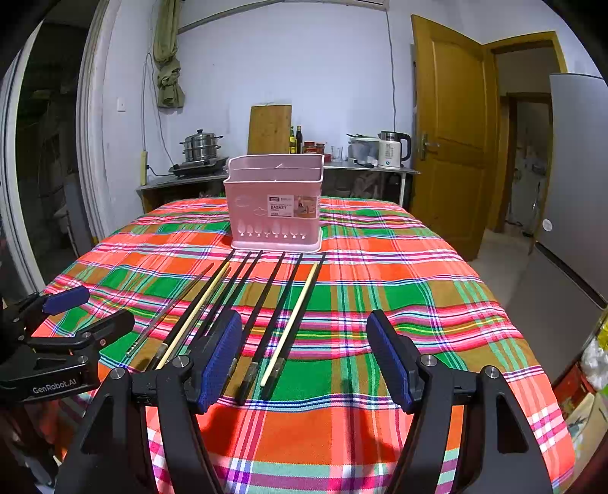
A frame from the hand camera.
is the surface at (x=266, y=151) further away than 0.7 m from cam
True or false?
True.

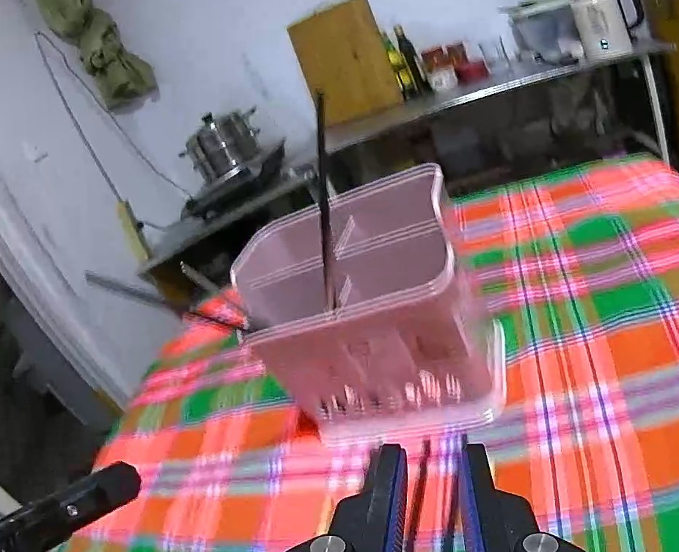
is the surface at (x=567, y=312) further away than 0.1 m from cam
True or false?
True.

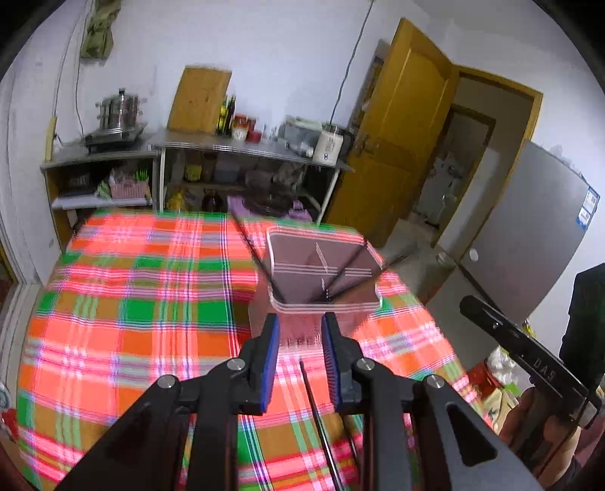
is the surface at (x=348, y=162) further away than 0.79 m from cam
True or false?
True.

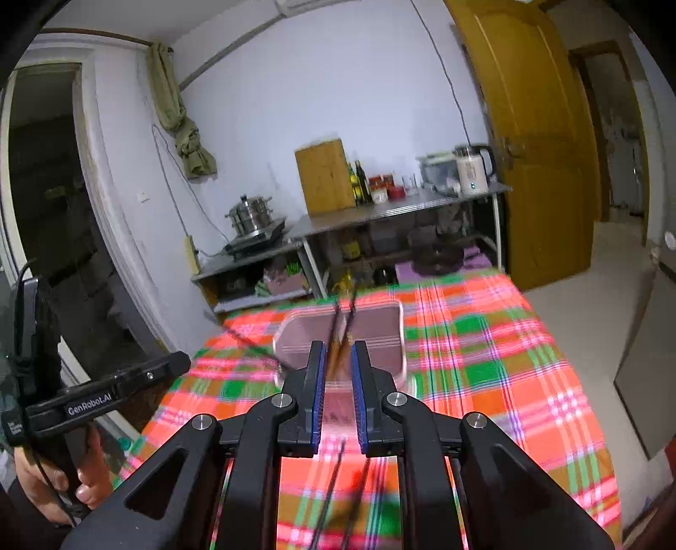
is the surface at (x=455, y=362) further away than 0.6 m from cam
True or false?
False.

